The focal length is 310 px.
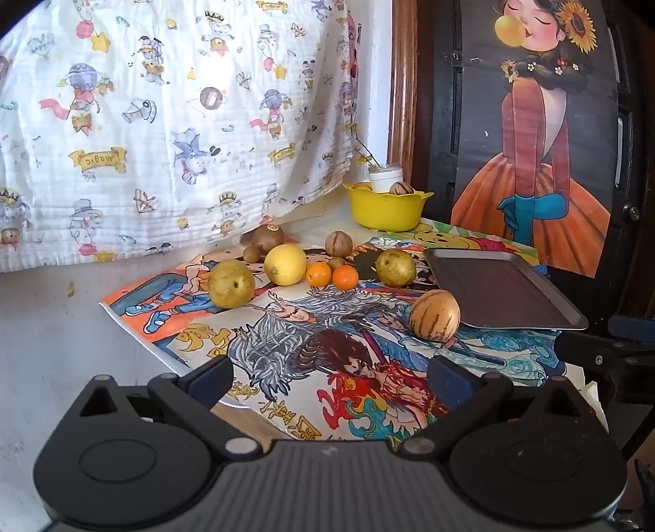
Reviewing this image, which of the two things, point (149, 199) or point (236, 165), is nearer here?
point (149, 199)

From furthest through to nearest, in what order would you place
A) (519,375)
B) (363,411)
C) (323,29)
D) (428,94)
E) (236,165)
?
(428,94), (323,29), (236,165), (519,375), (363,411)

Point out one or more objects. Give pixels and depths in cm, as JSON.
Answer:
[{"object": "empty metal tray", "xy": [504, 293], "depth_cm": 40.1}, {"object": "lemon", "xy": [285, 264], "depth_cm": 36.8}, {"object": "girl", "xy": [540, 164], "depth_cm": 75.6}, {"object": "striped pepino melon", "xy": [435, 315], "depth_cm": 27.5}, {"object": "printed cloth", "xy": [172, 123], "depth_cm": 29.7}, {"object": "yellow bowl", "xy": [387, 209], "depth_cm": 64.7}]

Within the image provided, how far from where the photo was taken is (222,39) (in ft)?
1.004

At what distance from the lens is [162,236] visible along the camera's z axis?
339 mm

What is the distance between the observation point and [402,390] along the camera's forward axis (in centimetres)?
22.3

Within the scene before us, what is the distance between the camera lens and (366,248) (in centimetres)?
57.0

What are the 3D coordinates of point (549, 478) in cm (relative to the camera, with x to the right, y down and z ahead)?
(4.4, 3.9, 3.9)

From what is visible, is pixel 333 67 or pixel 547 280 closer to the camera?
pixel 547 280

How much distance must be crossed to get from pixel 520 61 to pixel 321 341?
1082 millimetres

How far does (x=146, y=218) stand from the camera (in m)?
0.310

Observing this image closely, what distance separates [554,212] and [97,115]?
1150 mm

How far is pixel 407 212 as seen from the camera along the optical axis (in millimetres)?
652

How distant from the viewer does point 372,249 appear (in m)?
0.572

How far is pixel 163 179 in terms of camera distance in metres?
0.314

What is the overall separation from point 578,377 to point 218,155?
50.4 centimetres

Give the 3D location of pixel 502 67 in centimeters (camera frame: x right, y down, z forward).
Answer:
(57.4, -72.0, 68.8)

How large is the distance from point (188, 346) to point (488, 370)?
0.876 ft
